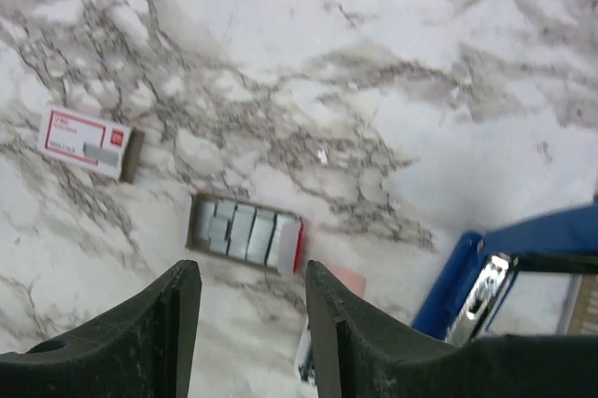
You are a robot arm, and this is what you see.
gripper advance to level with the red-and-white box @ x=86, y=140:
13.3 centimeters
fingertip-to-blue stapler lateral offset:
right by 11.8 centimeters
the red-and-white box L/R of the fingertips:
left
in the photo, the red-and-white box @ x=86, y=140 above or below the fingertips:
above
